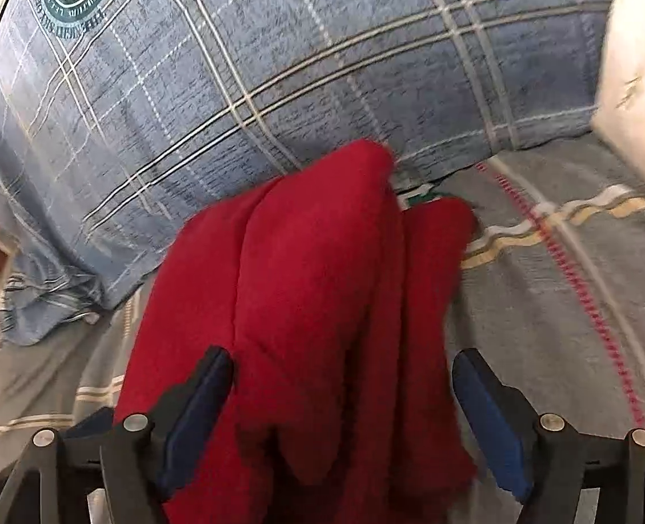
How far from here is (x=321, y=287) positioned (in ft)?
0.395

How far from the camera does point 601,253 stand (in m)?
0.119

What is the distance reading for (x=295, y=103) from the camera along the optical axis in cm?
21.7

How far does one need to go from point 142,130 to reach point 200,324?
206mm

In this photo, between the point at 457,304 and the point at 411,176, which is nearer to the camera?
the point at 457,304

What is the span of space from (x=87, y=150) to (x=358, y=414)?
0.360 m

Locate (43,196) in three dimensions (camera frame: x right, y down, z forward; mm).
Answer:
(-406, -91, 385)

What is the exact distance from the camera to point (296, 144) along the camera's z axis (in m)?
0.239

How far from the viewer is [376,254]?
135 mm

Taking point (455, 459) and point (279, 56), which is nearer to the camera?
point (455, 459)

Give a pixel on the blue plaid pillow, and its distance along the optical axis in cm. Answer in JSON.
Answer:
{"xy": [303, 25], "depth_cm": 18.3}

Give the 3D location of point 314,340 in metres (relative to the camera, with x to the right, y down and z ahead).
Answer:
(-0.003, 0.025, 0.113)

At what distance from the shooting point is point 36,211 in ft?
1.315

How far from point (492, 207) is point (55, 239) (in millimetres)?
552

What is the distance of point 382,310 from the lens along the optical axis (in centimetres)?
13.2

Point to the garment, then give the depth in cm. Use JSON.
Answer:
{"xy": [308, 322], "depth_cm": 11.5}

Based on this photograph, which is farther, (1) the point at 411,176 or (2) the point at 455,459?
(1) the point at 411,176

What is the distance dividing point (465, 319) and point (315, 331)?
0.076 meters

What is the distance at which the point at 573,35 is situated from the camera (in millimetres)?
131
